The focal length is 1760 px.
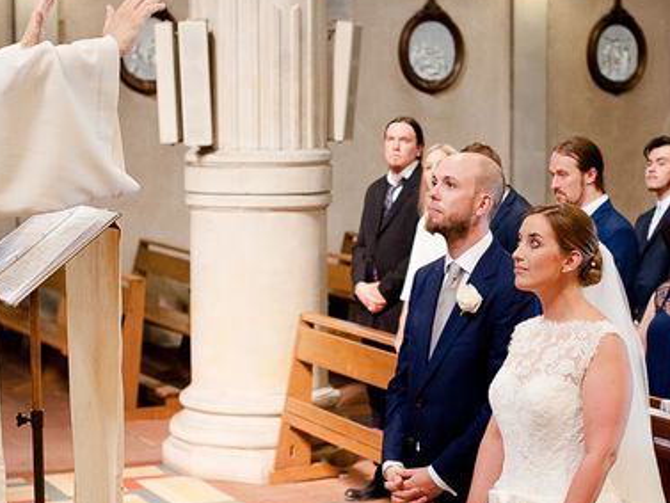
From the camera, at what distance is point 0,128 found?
389 cm

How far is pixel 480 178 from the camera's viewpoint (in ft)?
16.7

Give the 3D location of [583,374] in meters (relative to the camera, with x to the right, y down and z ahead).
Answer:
(0.65, 0.32, 4.63)

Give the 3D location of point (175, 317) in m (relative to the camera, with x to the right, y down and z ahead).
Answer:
(-1.07, 0.44, 11.78)

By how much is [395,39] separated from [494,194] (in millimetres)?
9176

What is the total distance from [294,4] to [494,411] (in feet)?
14.3

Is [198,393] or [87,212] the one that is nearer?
[87,212]

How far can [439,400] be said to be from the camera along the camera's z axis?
5.14 metres

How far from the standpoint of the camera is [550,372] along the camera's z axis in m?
4.67

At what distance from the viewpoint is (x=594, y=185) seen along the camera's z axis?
7659mm

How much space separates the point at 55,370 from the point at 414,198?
4.46 m

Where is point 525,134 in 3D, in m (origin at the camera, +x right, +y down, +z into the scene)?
(1.58, -0.97, 14.62)

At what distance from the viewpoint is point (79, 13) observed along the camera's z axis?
13.0 meters

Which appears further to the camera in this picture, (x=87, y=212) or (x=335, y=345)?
(x=335, y=345)

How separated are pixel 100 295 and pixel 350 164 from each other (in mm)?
9730

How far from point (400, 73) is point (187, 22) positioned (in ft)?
18.3

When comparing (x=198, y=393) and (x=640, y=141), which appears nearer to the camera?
(x=198, y=393)

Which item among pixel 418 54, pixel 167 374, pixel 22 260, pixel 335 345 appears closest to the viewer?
pixel 22 260

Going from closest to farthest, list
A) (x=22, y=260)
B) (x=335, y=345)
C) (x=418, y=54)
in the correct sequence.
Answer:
1. (x=22, y=260)
2. (x=335, y=345)
3. (x=418, y=54)

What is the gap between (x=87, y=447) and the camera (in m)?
4.41

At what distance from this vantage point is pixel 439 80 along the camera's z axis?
14.4m

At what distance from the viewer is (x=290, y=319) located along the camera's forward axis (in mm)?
8948

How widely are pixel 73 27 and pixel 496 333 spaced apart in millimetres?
8529
